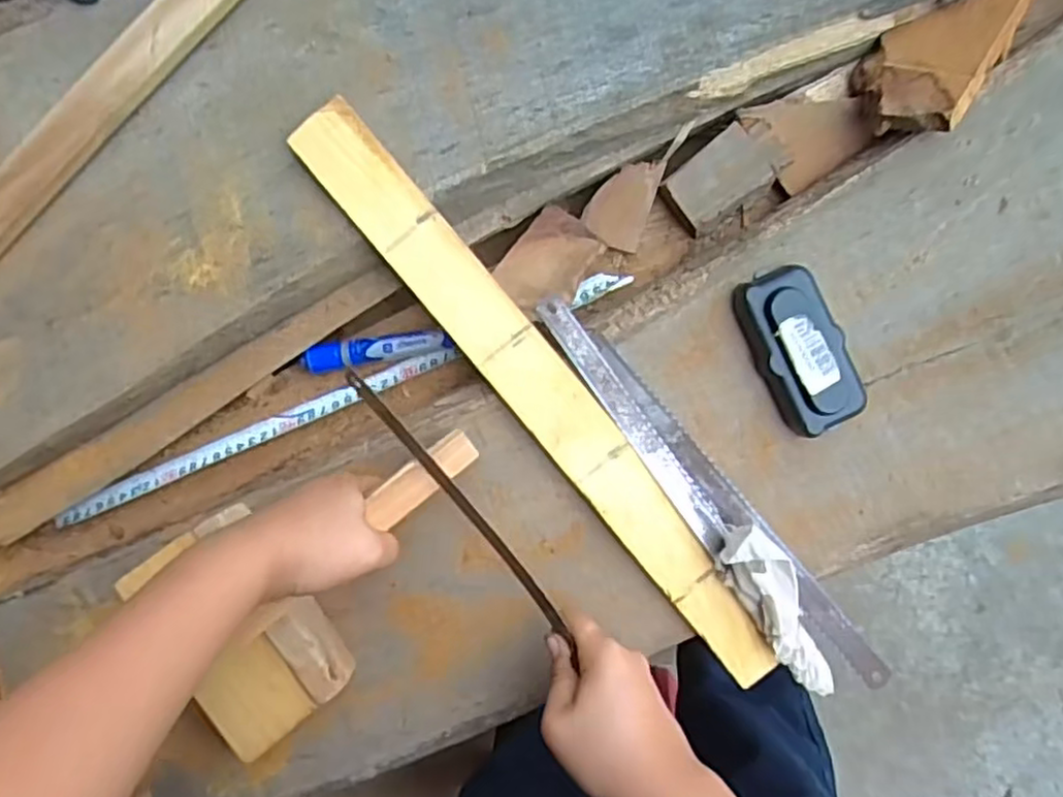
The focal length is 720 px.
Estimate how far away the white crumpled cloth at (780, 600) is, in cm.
46.1
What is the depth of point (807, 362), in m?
0.444
